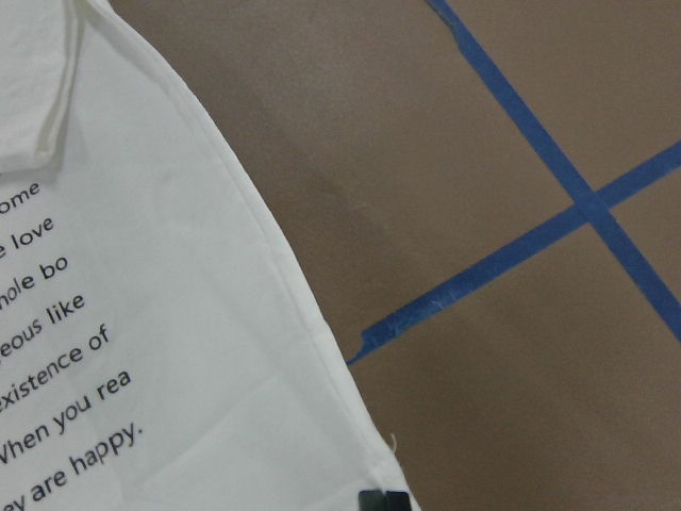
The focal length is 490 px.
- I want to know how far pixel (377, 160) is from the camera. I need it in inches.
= 9.5
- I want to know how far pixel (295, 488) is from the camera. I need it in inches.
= 7.3
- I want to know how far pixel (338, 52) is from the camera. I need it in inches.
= 10.2
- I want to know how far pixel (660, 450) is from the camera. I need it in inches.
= 7.8
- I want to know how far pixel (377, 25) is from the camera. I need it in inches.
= 10.2
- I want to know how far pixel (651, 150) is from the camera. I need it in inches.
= 8.9
